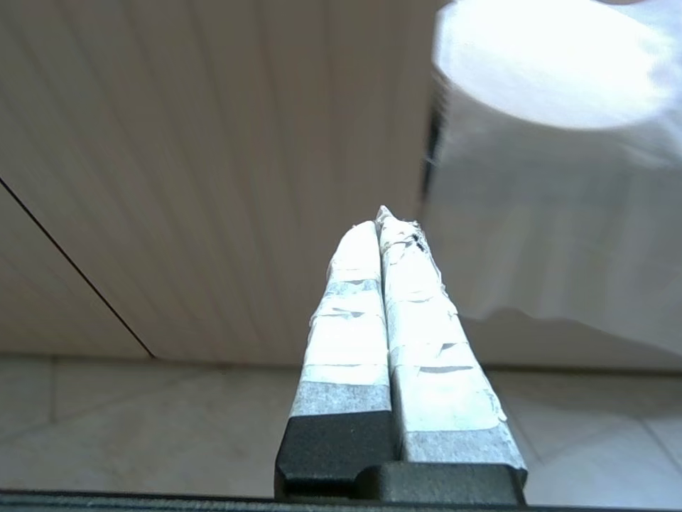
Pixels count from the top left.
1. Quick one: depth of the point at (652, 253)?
The point at (652, 253) sits about 18.9in away.
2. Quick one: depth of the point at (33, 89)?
The point at (33, 89) sits about 14.4in away.
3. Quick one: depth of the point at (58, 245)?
The point at (58, 245) sits about 21.3in away.
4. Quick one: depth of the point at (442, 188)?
The point at (442, 188) sits about 17.6in away.
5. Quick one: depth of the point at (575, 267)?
The point at (575, 267) sits about 20.2in away.
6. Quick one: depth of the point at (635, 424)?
The point at (635, 424) sits about 27.9in away.
